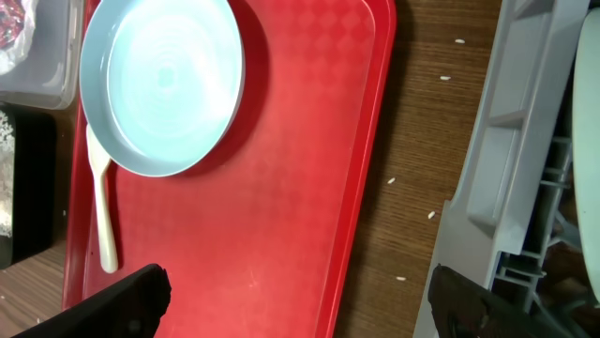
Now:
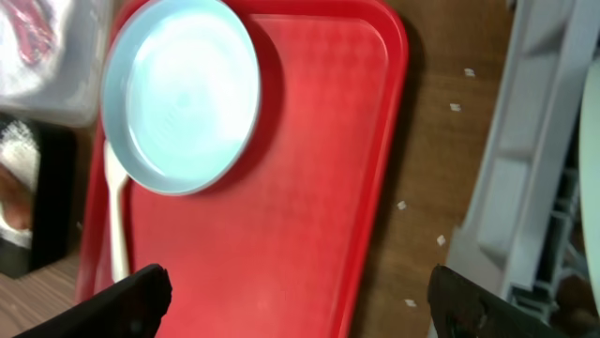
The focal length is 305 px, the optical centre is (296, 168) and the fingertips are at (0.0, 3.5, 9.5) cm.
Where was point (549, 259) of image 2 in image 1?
[539, 230]
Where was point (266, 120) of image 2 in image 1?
[251, 97]
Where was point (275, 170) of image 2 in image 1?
[261, 150]
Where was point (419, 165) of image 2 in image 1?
[408, 139]
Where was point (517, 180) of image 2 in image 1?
[507, 147]
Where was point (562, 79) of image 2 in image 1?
[555, 35]
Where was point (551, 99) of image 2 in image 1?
[543, 57]
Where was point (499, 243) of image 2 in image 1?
[488, 212]
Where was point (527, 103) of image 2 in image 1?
[518, 62]
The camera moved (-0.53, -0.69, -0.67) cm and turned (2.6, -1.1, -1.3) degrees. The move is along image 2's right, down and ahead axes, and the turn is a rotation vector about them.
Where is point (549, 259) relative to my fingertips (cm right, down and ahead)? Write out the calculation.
Same point in image 1: (539, 230)
Lens distortion: small
Corrected for the turn = (539, 230) rotated by (-2.6, 1.1, 1.3) degrees = (550, 251)
Parallax in y = 251 - 259 = -8 px, too small to triangulate
Depth ≈ 18.5 cm
Right of the camera ≈ 15.6 cm
Down from the camera ≈ 5.6 cm
Offset = (right, down, depth) - fingertips = (15.6, 5.6, 18.5) - (0.0, 3.5, 9.5) = (15.6, 2.1, 9.0) cm
Is that point where the fingertips would close? no
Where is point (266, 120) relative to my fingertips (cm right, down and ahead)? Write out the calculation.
Same point in image 1: (251, 97)
Lens distortion: small
Corrected for the turn = (251, 97) rotated by (-2.6, 1.1, 1.3) degrees = (259, 111)
Parallax in y = 111 - 120 = -9 px, too small to triangulate
Depth ≈ 26.8 cm
Right of the camera = (x - centre x) · depth / focal length = (266 - 296) · 26.8 / 305 = -2.6 cm
Down from the camera = (y - centre y) · depth / focal length = (120 - 168) · 26.8 / 305 = -4.2 cm
Offset = (right, down, depth) - fingertips = (-2.6, -4.2, 26.8) - (0.0, 3.5, 9.5) = (-2.6, -7.7, 17.3) cm
Is that point where the fingertips would close? no
